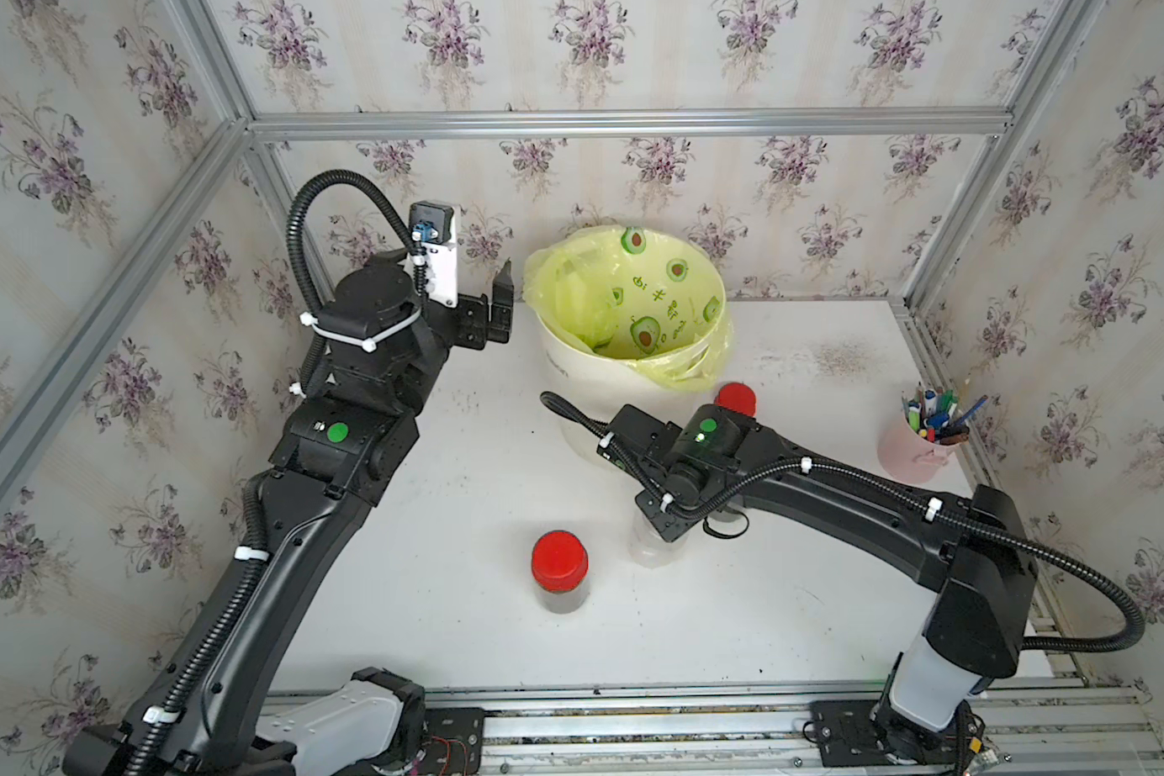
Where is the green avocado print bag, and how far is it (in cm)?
(655, 303), 95.7 cm
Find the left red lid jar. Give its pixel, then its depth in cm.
(560, 560), 77.2 cm
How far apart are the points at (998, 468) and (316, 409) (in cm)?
107.0
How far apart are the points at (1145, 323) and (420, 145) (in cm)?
107.1
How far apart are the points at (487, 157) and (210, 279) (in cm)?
46.2
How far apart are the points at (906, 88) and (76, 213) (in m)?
1.12
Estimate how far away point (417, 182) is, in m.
1.07
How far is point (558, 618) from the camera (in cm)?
84.2
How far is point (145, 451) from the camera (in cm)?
77.3
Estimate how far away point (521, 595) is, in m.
0.86
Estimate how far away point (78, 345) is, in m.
0.64
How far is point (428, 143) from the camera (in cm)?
102.3
